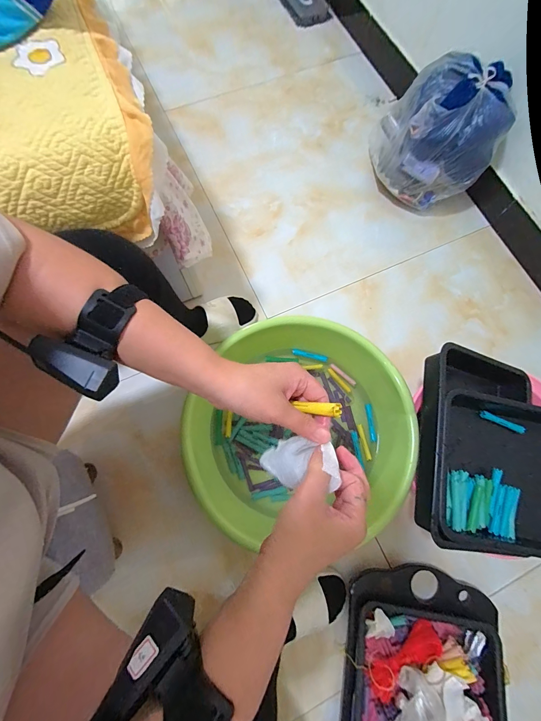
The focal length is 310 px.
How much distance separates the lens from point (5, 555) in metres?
0.231

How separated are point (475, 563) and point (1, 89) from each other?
3.871 feet

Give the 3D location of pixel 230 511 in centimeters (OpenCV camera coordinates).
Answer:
(-8.1, 30.5, 61.9)

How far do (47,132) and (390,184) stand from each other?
2.709 ft

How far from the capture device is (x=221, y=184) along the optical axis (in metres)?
0.932

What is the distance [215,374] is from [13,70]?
498mm

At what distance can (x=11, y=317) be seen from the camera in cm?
29.0

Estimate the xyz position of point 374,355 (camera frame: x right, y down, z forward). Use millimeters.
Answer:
(215, -10, 633)

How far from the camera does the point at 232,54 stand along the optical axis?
1.073 meters

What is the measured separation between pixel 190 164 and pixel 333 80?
24.30 inches

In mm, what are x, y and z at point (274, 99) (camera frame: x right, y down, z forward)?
(13, -874, 1027)

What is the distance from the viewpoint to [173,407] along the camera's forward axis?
754 mm

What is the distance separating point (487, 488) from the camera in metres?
0.560

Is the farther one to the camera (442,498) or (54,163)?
(442,498)

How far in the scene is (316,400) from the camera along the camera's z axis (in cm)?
31.3

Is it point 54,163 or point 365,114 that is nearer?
point 54,163

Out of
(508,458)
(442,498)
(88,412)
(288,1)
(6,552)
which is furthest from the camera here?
(288,1)

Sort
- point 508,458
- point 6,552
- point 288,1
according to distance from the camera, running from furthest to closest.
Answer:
point 288,1
point 508,458
point 6,552

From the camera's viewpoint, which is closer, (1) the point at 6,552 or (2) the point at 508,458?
(1) the point at 6,552

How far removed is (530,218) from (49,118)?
107.8cm

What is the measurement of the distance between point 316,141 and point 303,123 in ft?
0.268

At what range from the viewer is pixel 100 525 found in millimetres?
613

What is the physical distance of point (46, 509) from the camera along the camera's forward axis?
1.214 feet
